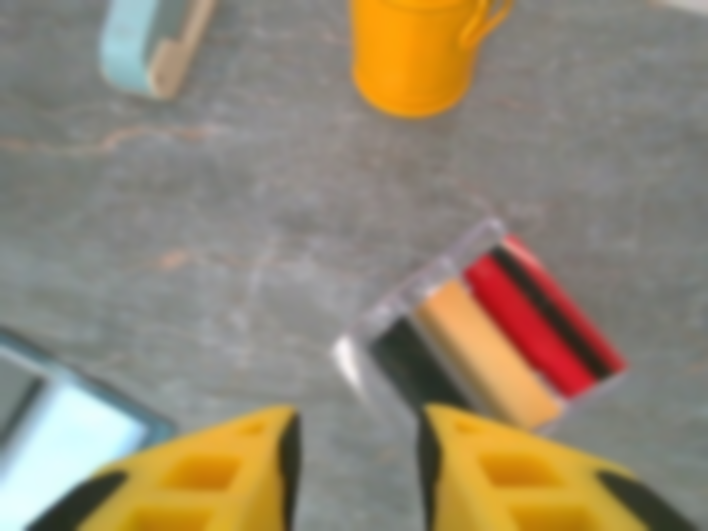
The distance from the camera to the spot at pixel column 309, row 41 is 347 millimetres.
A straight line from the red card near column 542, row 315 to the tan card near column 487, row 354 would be 35 millimetres long.
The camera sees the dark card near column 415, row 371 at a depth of 231 millimetres.
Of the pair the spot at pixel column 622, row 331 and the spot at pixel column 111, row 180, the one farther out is the spot at pixel column 111, row 180.
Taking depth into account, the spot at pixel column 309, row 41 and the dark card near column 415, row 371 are 272 millimetres apart.
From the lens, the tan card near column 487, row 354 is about 223 millimetres away.
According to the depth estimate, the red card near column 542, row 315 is 222 millimetres from the camera.
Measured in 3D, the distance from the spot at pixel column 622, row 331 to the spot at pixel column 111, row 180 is 372 millimetres.
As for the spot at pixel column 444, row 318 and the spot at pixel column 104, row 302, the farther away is the spot at pixel column 104, row 302.
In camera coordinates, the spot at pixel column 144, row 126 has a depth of 332 millimetres.
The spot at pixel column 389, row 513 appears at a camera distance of 253 millimetres.
